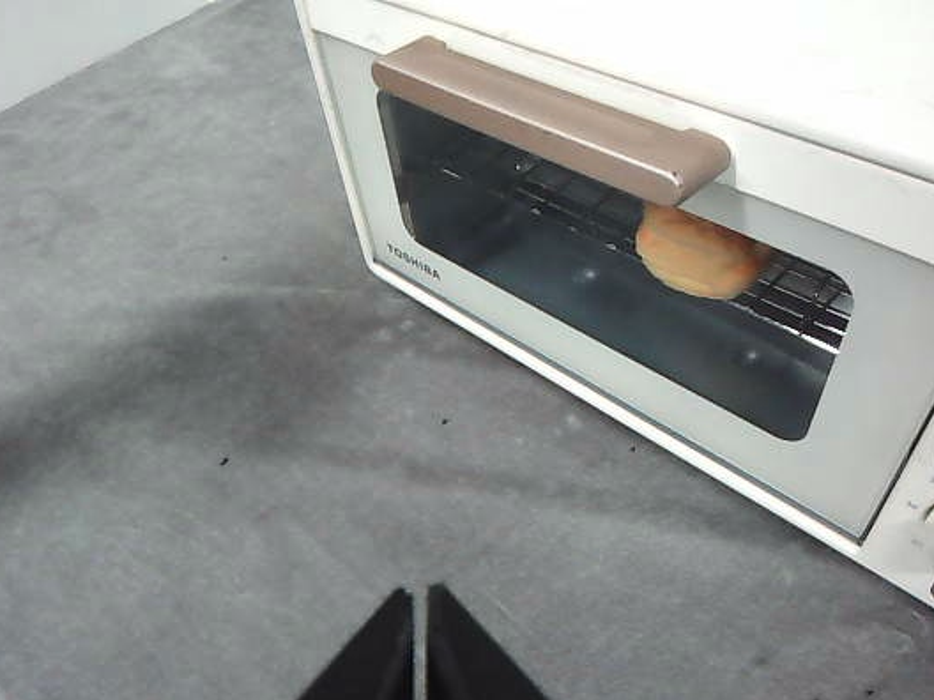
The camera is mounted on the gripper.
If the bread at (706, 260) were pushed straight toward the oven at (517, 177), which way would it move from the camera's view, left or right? left
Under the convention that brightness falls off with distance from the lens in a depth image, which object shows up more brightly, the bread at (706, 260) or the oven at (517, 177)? the bread
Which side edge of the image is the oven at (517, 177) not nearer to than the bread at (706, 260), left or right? right
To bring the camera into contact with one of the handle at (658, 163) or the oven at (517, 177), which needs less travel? the handle
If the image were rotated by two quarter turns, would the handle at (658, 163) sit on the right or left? left
